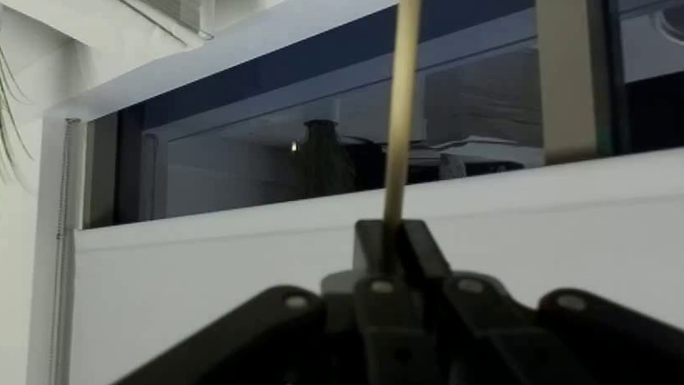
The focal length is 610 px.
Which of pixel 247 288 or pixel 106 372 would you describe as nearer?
pixel 247 288

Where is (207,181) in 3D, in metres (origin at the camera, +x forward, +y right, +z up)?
(1.266, -0.285, 0.024)

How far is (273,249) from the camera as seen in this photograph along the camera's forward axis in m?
0.734

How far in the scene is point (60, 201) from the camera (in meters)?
1.045

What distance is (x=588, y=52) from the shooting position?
555mm

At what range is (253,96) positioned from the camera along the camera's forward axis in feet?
3.280

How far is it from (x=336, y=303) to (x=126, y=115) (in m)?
1.125

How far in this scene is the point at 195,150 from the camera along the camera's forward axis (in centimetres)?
125.8

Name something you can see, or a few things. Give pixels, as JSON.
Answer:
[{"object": "long pale wooden chopstick", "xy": [403, 51]}]

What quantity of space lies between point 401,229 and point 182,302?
28.90 inches

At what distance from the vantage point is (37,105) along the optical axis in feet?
3.369

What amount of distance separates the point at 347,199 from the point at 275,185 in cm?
69.1

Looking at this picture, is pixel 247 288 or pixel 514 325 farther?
pixel 247 288

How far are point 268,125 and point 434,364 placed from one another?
3.528ft

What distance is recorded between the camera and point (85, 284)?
1007 mm

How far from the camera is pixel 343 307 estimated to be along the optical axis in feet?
0.420

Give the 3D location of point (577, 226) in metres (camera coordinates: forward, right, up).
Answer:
(0.512, 0.187, -0.027)

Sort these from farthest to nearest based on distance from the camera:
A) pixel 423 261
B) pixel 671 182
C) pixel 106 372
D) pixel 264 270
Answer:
pixel 106 372 > pixel 264 270 > pixel 671 182 > pixel 423 261
